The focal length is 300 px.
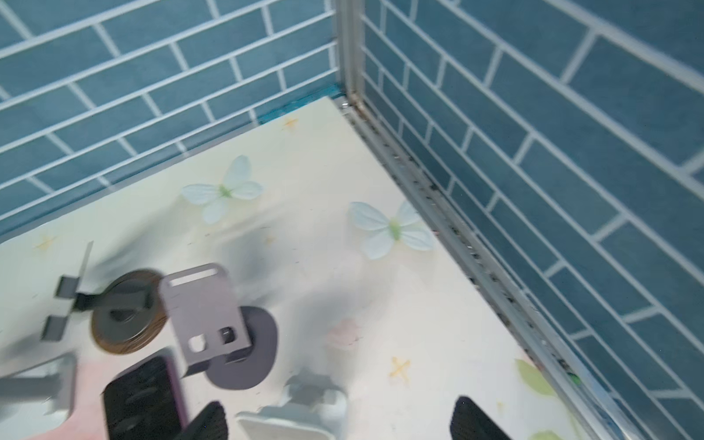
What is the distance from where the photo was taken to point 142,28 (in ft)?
1.149

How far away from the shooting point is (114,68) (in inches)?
14.21

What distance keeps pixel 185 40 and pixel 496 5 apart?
0.351m

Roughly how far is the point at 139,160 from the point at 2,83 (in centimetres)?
15.7

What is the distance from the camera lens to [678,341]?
0.234m

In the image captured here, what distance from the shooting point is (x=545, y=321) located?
1.183 ft

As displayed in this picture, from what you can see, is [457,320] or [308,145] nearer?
[457,320]

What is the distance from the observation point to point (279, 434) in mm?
180

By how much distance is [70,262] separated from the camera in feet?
1.221

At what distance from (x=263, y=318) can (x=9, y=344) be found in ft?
1.025

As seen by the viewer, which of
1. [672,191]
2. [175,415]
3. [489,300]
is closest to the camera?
[672,191]

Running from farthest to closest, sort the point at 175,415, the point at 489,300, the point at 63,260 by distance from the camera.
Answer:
the point at 63,260 > the point at 489,300 > the point at 175,415

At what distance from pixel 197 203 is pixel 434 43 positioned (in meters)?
0.350

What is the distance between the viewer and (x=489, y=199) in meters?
0.362

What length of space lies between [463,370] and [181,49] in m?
0.487

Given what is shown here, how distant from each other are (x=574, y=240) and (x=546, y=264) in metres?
0.052

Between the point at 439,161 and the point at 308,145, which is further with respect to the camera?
the point at 308,145

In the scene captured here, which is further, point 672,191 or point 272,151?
point 272,151

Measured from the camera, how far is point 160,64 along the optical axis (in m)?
0.384

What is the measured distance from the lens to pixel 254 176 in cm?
43.1

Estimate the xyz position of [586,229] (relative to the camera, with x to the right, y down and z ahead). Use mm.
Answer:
(199, 9, 265)

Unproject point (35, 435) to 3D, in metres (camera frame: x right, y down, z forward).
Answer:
(-0.330, 0.209, 0.273)

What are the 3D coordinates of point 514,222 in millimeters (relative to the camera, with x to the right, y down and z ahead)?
(179, 4, 342)
